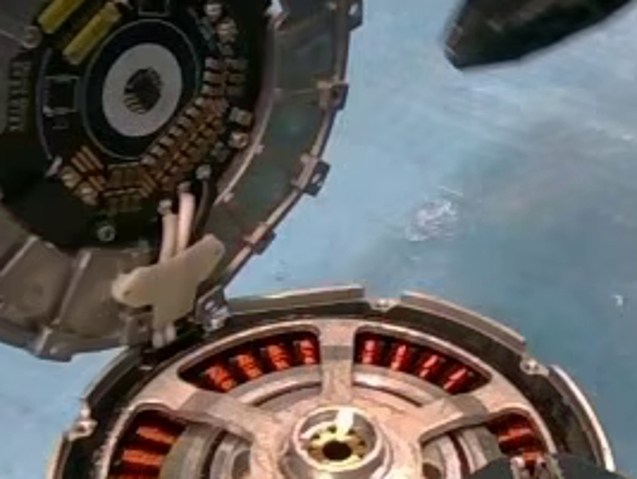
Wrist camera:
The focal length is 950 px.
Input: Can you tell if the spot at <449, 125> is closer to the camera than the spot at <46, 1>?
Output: No.
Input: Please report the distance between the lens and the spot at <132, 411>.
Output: 168mm.
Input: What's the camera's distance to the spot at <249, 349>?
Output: 183mm.
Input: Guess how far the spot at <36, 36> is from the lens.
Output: 143mm.
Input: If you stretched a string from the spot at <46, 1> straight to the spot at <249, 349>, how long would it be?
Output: 72mm.
